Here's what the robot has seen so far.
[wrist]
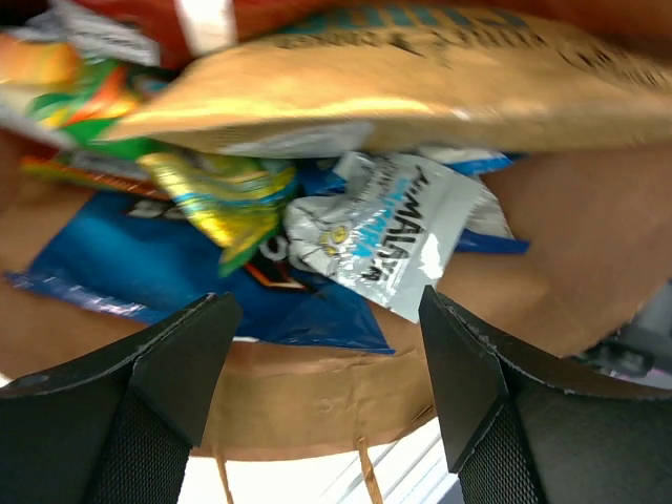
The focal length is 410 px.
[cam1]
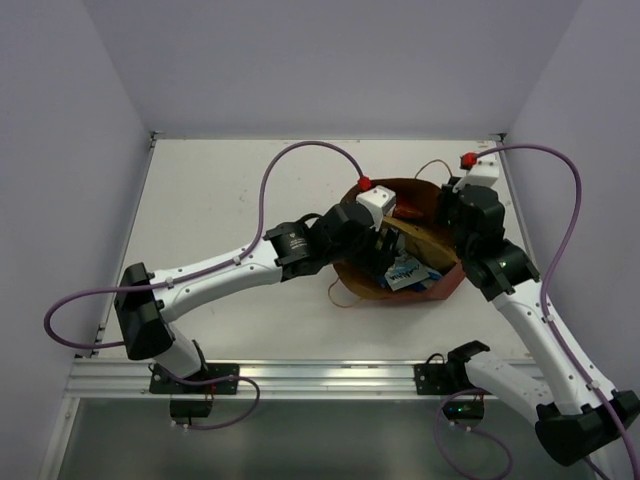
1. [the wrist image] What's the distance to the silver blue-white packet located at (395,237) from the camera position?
19.9 centimetres.
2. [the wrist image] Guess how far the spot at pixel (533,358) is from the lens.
8.5 centimetres.
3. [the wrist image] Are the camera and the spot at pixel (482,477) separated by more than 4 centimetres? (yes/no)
Yes.
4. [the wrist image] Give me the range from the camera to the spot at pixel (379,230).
20.0 centimetres.
